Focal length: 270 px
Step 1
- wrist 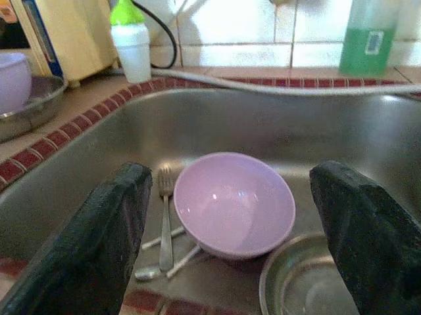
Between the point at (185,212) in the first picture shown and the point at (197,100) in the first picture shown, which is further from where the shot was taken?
the point at (197,100) in the first picture shown

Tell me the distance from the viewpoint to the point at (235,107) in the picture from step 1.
~383 mm

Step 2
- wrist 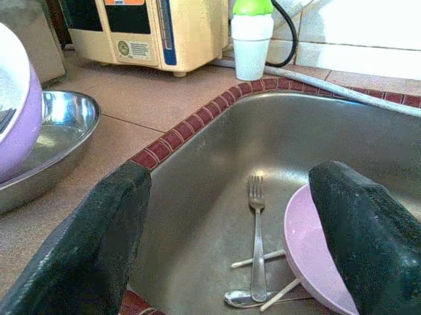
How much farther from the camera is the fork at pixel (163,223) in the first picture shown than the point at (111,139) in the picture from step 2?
109 mm

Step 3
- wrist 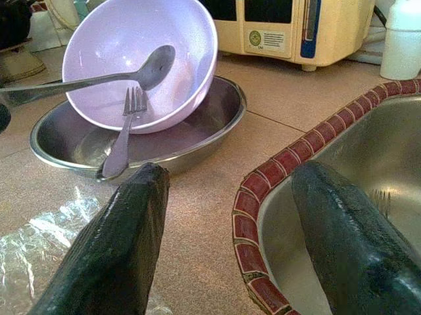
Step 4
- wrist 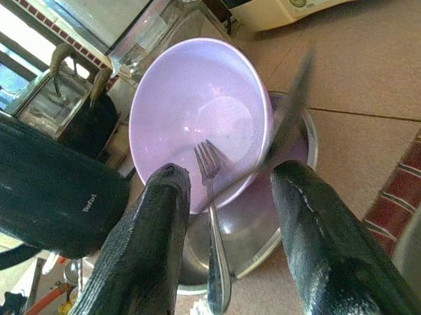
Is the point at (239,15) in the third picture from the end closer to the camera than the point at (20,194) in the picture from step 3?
no

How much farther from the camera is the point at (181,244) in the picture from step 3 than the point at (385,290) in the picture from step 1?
88 mm

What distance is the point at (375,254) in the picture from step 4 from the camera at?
~58 mm

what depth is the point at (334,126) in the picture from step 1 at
~354 mm

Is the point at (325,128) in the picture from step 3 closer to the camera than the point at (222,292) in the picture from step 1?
yes

